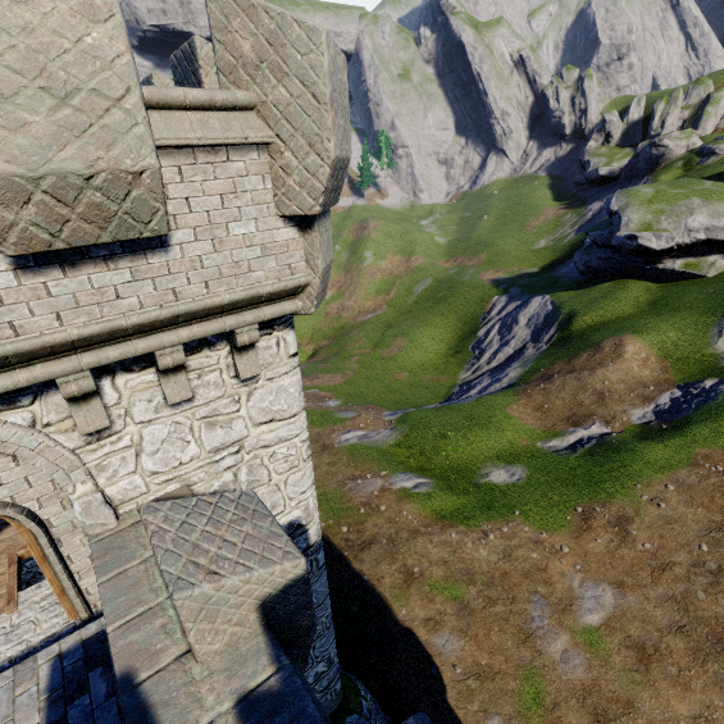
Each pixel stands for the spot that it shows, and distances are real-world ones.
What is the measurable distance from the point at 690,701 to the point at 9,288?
20.1m

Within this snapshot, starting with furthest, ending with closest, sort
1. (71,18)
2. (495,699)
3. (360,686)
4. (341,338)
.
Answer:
(341,338) → (495,699) → (360,686) → (71,18)

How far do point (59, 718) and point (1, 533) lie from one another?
4873mm

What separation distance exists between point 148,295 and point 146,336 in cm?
53

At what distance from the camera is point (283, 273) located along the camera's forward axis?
17.6 feet

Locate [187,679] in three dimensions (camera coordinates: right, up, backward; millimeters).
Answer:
(-1584, -2886, -3641)

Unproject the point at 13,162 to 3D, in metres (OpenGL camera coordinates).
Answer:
(-2.66, 1.52, -3.08)

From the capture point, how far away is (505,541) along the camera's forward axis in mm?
18763

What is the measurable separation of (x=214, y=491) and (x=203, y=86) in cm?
612

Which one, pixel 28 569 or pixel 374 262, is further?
pixel 374 262

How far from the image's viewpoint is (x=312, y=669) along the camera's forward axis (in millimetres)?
9562

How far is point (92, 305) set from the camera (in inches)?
163

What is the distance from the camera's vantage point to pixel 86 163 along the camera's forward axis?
336cm

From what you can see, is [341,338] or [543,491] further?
[341,338]

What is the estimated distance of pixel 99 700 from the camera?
4976mm

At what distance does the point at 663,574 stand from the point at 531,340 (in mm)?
25476

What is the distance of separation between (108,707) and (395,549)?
15115 millimetres

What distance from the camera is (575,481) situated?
2137 centimetres

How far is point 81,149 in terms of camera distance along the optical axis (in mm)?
3307

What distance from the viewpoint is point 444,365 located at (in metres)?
45.5

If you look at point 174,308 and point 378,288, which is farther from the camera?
point 378,288

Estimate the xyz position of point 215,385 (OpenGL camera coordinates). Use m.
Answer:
(-2.08, -0.33, -5.78)

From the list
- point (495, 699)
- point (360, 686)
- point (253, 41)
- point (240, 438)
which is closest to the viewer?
point (253, 41)
